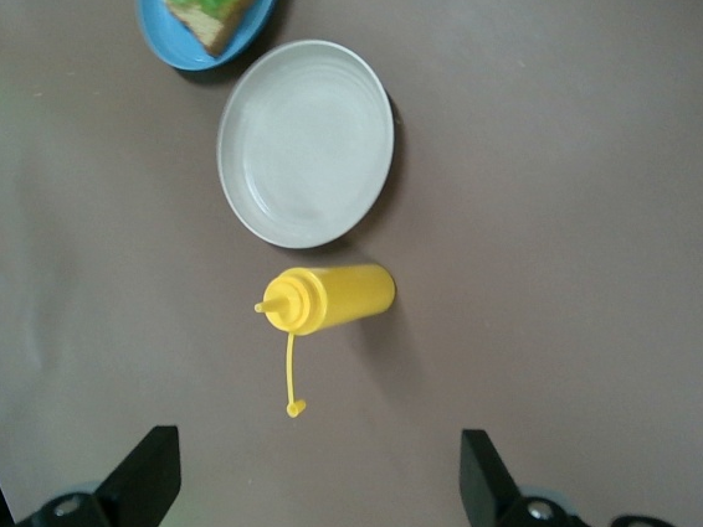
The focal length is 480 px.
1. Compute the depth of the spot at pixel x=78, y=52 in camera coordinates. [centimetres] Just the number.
64.5
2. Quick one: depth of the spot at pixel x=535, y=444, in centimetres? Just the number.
39.5
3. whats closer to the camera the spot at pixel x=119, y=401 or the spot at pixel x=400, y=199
spot at pixel x=400, y=199
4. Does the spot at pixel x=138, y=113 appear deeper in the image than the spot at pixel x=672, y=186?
Yes
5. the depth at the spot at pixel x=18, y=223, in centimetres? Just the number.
71.9
